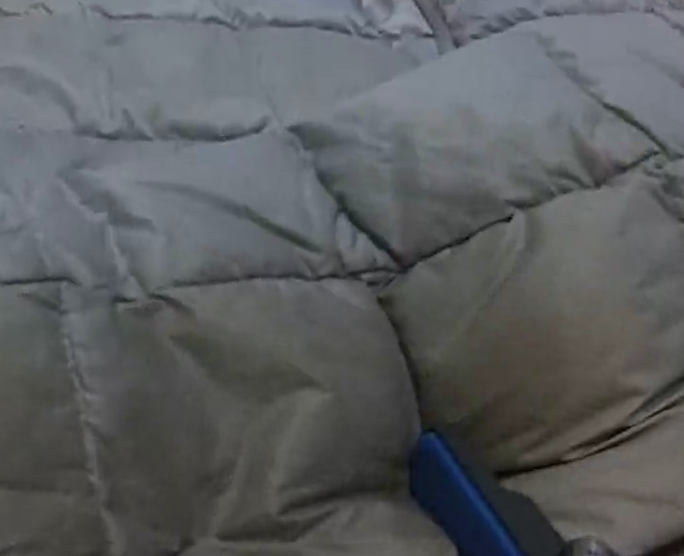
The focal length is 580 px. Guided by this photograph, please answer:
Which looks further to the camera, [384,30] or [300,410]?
[384,30]

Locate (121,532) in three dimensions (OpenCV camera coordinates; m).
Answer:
(-0.031, 0.039, 0.075)

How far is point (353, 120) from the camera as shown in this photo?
0.471 feet

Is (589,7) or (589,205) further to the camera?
(589,7)

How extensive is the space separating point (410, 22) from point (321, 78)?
0.074 metres

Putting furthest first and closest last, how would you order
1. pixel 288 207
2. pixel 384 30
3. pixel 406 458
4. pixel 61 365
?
1. pixel 384 30
2. pixel 288 207
3. pixel 406 458
4. pixel 61 365

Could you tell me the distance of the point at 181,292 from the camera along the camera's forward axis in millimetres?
105

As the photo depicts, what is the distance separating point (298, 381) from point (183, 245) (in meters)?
0.037

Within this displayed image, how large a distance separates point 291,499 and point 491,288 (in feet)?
0.191

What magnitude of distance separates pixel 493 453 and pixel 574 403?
0.019m

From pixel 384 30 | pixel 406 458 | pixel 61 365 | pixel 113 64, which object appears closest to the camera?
pixel 61 365

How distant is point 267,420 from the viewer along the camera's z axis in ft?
0.307

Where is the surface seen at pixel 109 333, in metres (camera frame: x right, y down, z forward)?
(-0.040, 0.010, 0.093)

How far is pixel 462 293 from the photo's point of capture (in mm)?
118

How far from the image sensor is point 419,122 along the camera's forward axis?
14.0 centimetres

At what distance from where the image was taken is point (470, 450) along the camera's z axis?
0.332 ft

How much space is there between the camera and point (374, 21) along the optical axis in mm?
215

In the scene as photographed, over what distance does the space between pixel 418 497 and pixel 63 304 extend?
75mm

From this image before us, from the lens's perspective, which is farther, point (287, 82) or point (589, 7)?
point (589, 7)

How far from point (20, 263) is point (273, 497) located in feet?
0.206

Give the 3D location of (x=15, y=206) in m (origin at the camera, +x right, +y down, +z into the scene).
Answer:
(-0.067, -0.015, 0.104)

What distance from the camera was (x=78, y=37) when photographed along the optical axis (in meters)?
0.166

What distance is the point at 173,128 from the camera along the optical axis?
144 mm
